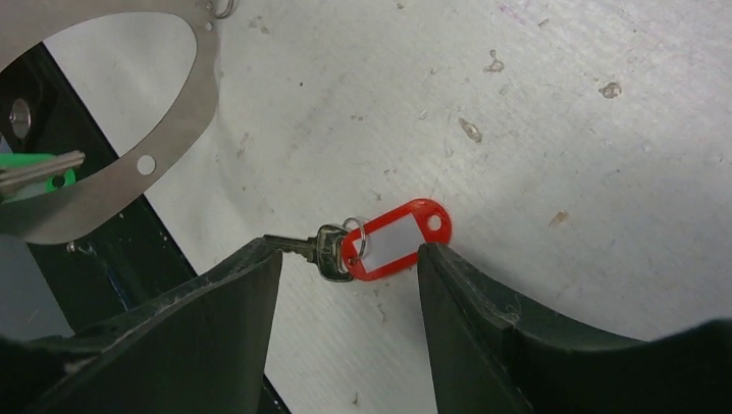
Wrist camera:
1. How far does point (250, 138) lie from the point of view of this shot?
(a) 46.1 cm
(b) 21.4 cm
b
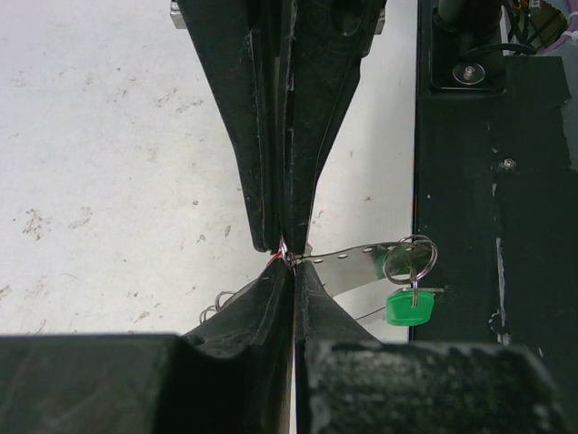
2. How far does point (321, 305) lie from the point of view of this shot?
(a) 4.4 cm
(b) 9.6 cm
b
